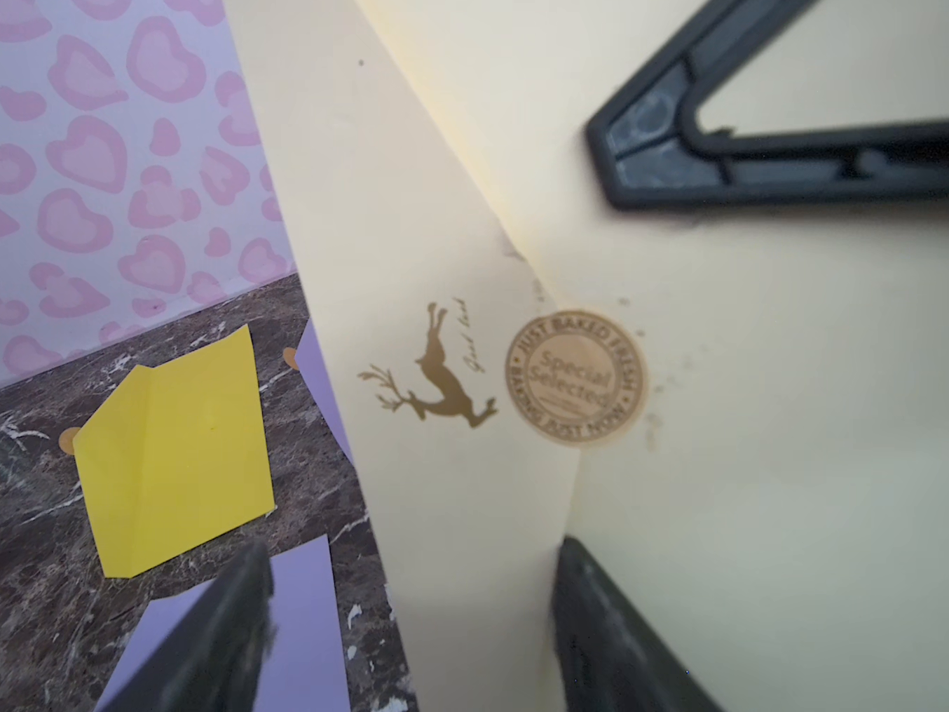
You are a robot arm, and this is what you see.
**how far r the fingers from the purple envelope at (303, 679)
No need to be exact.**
The fingertips are 250 millimetres from the purple envelope at (303, 679).

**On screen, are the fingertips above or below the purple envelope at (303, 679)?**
In the 2D image, the fingertips are above the purple envelope at (303, 679).

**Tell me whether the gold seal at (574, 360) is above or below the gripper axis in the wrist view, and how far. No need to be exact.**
About 42 millimetres up.

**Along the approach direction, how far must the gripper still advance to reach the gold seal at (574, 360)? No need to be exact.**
Approximately 6 millimetres.

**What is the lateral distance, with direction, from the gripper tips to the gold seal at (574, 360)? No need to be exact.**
Roughly 29 millimetres right for the gold seal at (574, 360).

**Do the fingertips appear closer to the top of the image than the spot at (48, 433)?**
No.

